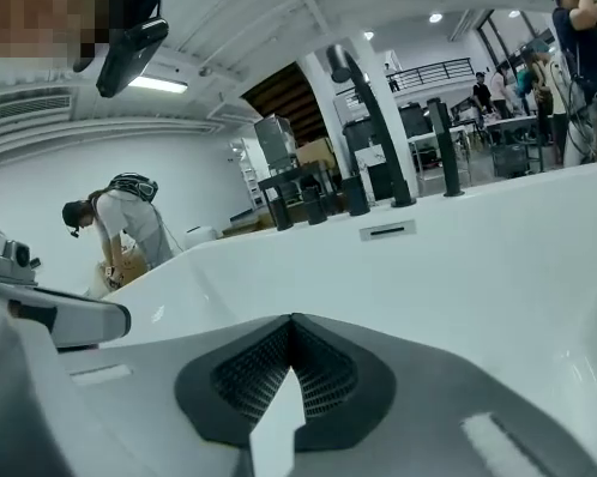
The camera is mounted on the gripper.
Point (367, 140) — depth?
The depth is 2.42 m.
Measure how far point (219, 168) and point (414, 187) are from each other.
Approximately 3.90 m.
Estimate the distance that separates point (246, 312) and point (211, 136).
It's about 4.46 m.
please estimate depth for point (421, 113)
It's roughly 2.00 m from the lens.
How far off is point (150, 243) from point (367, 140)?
It's about 3.00 m.
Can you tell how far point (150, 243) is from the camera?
The camera is 1.25 m from point (150, 243).
